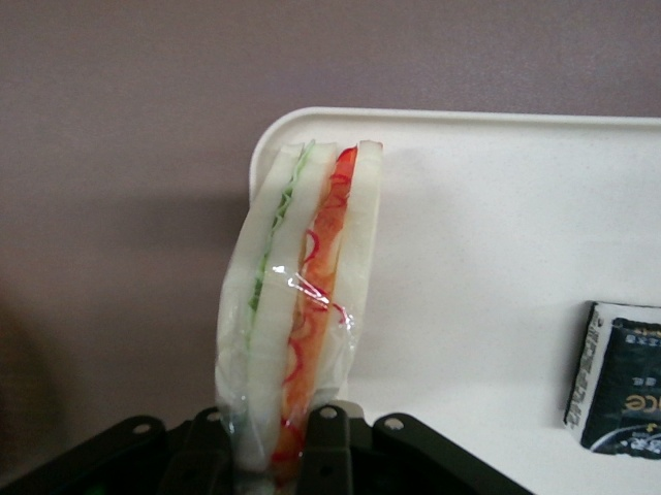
Is the tray at 497,259 at a shallower depth than the sandwich at 305,300? -> No
Is the spot at pixel 302,325 at a shallower depth than the spot at pixel 426,372? -> Yes
Is the spot at pixel 367,147 at a shallower depth than the spot at pixel 22,112? -> Yes
The spot at pixel 380,24 is how far from the camera in cm? -> ~18.9 cm
Measure the straight-line distance from the tray at 497,259 to the sandwich at 305,300. In cm, please. -> ~12.6 cm
How far into the scene is the spot at pixel 634,175, counting from the camera in cm? -> ~19.2 cm
